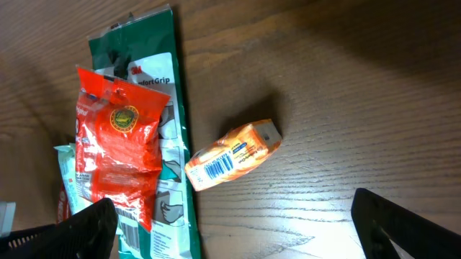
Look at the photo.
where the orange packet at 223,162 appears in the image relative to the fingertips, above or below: Above.
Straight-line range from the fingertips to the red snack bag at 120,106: 17.3 cm.
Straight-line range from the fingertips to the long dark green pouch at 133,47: 22.3 cm.
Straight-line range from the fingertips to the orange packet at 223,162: 8.4 cm.
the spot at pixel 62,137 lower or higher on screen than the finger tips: Higher.
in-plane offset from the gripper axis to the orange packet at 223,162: Left: 0.4 cm, down: 2.6 cm.
